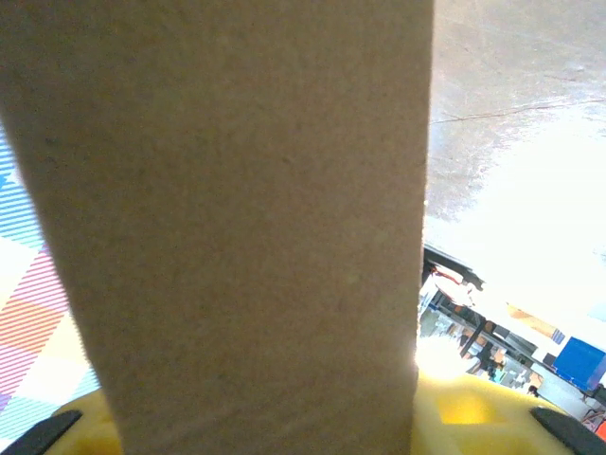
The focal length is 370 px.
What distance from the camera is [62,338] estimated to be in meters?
0.666

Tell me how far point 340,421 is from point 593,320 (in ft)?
1.047

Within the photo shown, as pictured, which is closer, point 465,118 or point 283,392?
point 283,392

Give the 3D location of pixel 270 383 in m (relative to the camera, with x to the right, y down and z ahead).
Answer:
(-0.004, 0.024, 0.058)

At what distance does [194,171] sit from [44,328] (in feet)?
2.500

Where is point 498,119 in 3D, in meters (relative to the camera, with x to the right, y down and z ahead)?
(0.063, -0.034, 0.117)

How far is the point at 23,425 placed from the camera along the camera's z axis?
683 millimetres

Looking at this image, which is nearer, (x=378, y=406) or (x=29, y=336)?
(x=378, y=406)

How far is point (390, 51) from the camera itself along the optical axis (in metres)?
0.051

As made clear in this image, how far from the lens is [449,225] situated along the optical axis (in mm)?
286

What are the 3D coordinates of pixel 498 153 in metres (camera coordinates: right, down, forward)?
(0.074, -0.028, 0.137)

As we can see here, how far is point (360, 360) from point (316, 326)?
1.0cm

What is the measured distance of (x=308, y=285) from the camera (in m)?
0.056

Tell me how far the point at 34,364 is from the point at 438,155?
30.49 inches

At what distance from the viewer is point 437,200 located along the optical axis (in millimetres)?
243

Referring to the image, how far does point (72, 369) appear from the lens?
2.261 ft

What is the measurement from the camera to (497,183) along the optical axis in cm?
16.2

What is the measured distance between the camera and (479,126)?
0.420ft

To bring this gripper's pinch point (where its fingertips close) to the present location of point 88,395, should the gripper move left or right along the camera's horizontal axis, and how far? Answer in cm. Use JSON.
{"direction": "left", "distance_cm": 4.1}

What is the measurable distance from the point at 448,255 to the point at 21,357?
720mm

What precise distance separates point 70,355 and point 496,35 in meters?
0.807

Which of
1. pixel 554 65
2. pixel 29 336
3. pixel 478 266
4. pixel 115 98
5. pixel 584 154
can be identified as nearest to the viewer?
pixel 115 98

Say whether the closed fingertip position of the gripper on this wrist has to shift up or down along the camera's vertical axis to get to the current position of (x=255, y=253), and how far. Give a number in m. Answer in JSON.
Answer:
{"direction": "up", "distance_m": 0.032}

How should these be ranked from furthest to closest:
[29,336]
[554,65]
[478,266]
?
[29,336], [478,266], [554,65]

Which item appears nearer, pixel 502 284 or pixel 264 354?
pixel 264 354

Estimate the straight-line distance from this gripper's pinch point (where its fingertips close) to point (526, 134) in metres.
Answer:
0.097

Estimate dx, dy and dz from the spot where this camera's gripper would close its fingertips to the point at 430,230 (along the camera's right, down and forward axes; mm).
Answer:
(122, -33, 256)
